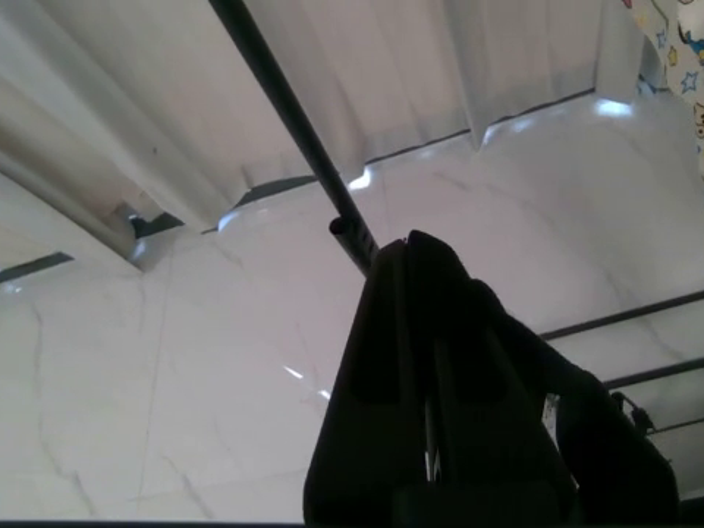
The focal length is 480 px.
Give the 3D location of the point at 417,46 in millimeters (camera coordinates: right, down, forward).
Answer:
(170, -563, 1227)

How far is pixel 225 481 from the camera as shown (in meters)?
1.213

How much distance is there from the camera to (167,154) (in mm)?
1380

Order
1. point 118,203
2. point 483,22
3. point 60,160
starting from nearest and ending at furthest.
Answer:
point 483,22, point 60,160, point 118,203

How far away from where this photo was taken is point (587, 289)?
113.1 cm

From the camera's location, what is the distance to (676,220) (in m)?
1.133

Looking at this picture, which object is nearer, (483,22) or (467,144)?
(483,22)

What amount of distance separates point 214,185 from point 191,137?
19.8cm

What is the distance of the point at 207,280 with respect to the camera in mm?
1546

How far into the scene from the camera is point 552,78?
4.447 ft

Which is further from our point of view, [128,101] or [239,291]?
[239,291]

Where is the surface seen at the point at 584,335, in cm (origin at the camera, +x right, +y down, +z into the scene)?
(53.9, 16.4, 108.5)

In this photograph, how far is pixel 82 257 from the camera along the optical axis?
1599mm

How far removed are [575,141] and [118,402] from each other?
154.3cm

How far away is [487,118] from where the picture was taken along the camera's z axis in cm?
142.5

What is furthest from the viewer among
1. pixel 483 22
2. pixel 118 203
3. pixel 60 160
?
pixel 118 203

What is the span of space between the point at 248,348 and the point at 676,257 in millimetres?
1126

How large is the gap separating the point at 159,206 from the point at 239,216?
25.4 centimetres

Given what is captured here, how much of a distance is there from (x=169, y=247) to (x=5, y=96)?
63.6cm

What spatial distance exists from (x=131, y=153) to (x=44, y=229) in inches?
17.00

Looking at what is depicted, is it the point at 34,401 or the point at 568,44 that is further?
the point at 34,401

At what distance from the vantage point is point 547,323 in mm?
1126

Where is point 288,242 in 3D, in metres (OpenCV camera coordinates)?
(-0.197, -0.067, 1.505)
